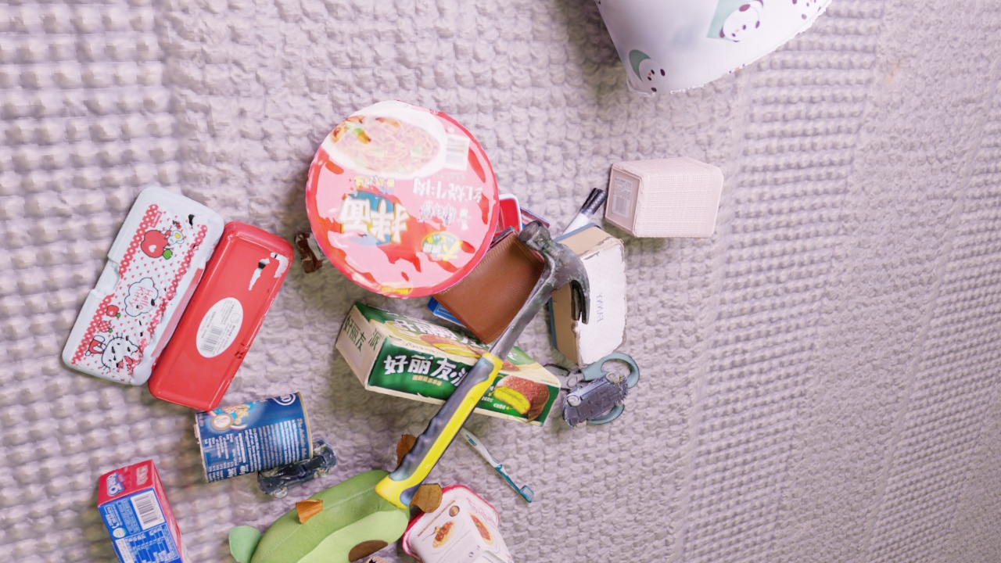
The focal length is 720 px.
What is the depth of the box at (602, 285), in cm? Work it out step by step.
Opposite edges: (587, 224), (587, 365)
Actual size ≈ 17.5 cm
Apparent size = 365 - 224 = 141 px
Distance = focal length · actual size / apparent size = 720 · 17.5 / 141 = 89.4 cm
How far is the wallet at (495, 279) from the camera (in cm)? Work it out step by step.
Opposite edges: (457, 324), (534, 251)
Actual size ≈ 12.0 cm
Apparent size = √((534 - 457)² + (324 - 251)²) = 106 px
Distance = focal length · actual size / apparent size = 720 · 12.0 / 106 = 81.5 cm
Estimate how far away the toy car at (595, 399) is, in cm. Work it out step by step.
Opposite edges: (562, 412), (627, 386)
Actual size ≈ 9.5 cm
Apparent size = √((627 - 562)² + (412 - 386)²) = 70 px
Distance = focal length · actual size / apparent size = 720 · 9.5 / 70 = 97.7 cm
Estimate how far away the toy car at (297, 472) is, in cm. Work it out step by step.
Opposite edges: (261, 490), (333, 450)
Actual size ≈ 9.5 cm
Apparent size = √((333 - 261)² + (490 - 450)²) = 82 px
Distance = focal length · actual size / apparent size = 720 · 9.5 / 82 = 83.4 cm
